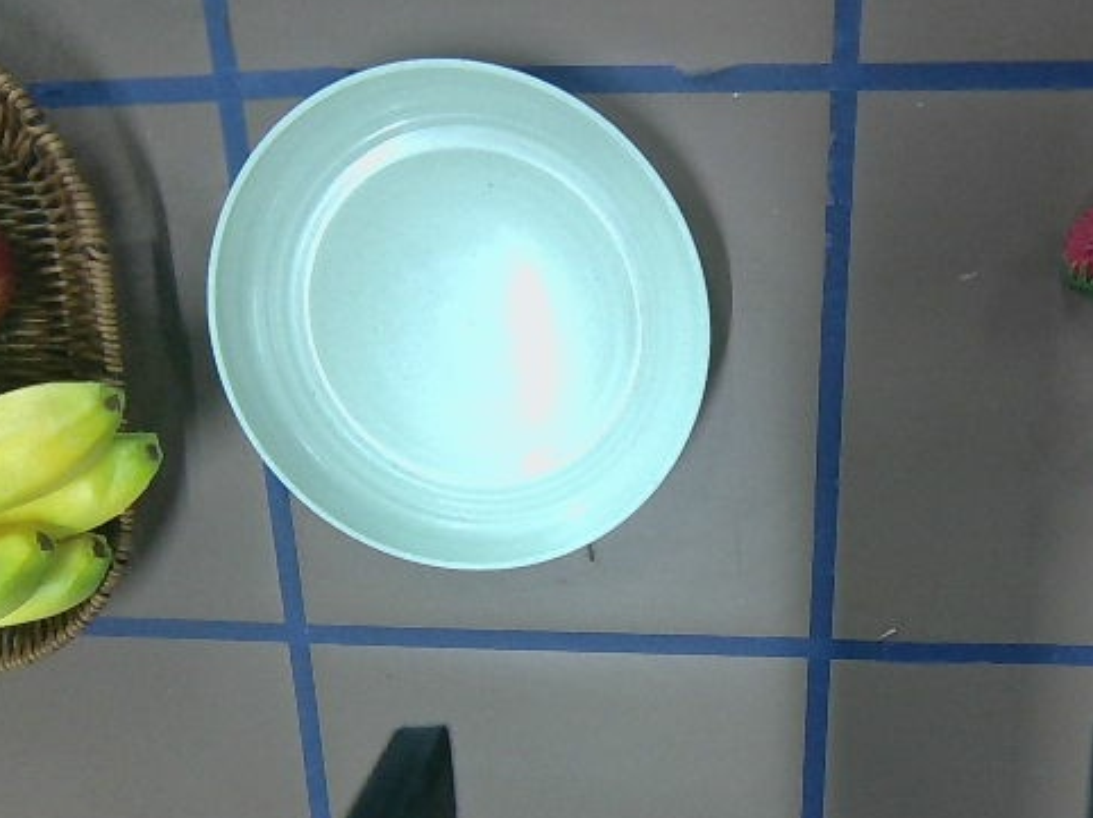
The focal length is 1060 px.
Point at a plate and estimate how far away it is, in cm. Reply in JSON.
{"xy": [461, 318], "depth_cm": 42.5}
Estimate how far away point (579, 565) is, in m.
0.462
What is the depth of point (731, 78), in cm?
39.3
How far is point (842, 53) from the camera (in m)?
0.388
